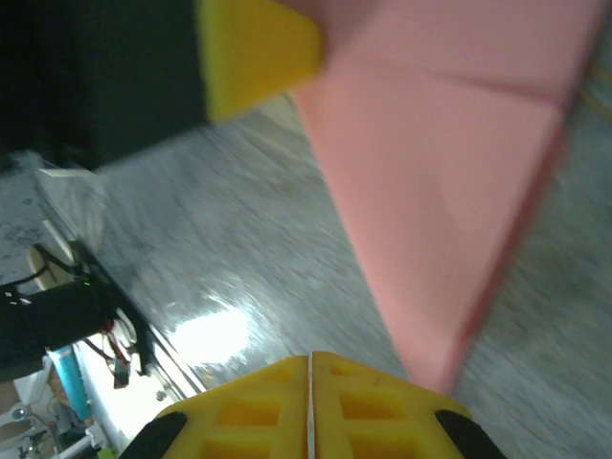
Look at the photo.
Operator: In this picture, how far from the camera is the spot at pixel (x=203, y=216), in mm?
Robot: 200
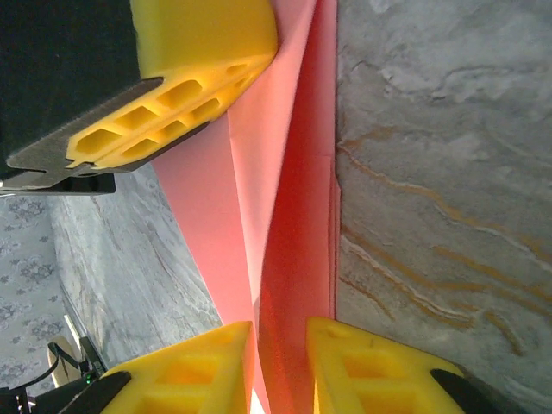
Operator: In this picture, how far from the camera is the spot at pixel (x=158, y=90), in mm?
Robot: 75
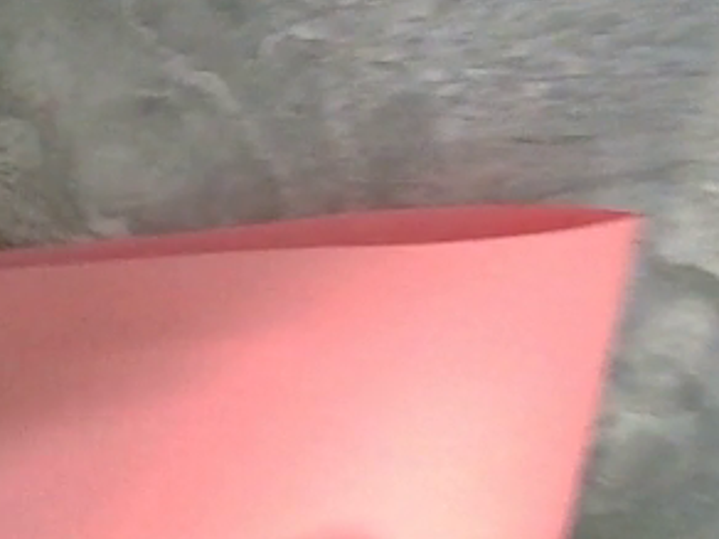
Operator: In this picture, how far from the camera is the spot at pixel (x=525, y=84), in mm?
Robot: 137
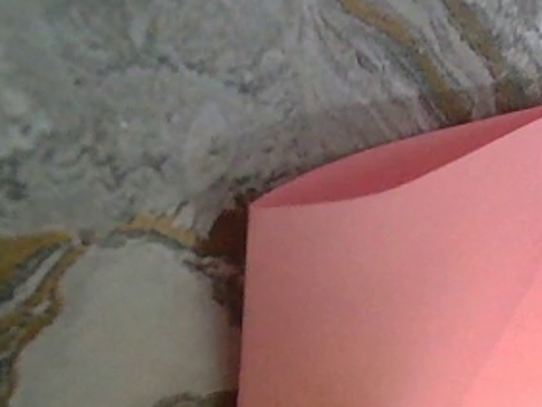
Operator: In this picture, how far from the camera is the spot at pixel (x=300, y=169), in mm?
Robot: 65
